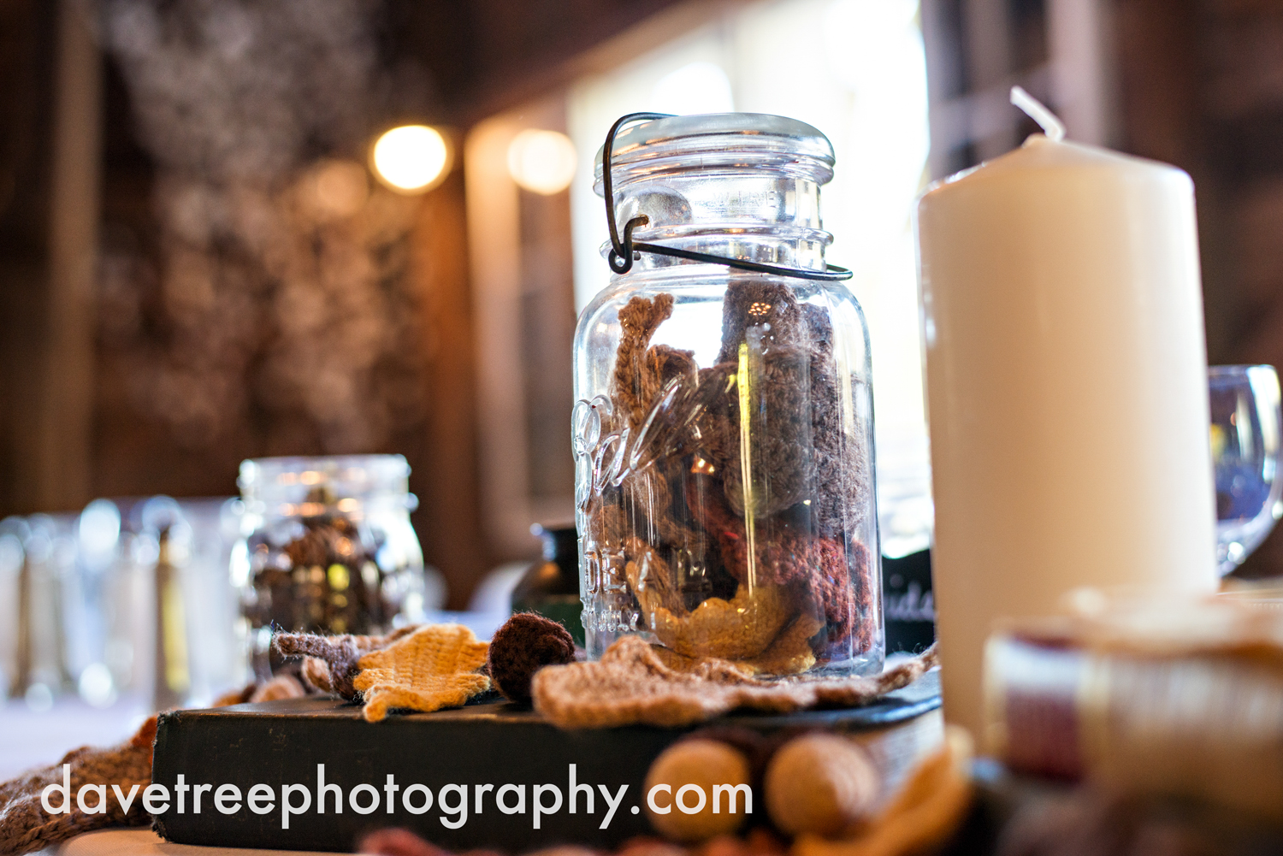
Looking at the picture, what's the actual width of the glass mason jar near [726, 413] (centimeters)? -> 9.2 cm
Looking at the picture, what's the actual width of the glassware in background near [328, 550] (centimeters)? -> 9.4 cm
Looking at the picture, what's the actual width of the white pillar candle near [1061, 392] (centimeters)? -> 7.2 cm
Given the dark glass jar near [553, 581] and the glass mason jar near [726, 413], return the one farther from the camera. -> the dark glass jar
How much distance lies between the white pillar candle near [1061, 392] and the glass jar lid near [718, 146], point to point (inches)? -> 6.2 in
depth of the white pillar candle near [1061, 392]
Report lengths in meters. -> 0.448 m
